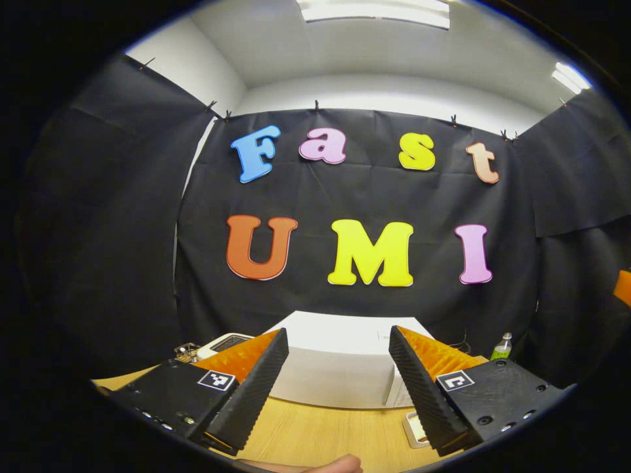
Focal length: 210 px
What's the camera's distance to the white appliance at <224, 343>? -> 46.5 cm from the camera.
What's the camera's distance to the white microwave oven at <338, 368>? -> 33.7 cm from the camera.
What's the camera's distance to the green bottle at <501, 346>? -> 33.7 cm from the camera.
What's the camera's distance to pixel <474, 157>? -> 76.3 cm from the camera.
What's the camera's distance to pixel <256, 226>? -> 84.5 cm from the camera.
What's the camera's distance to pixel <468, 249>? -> 69.4 cm from the camera.
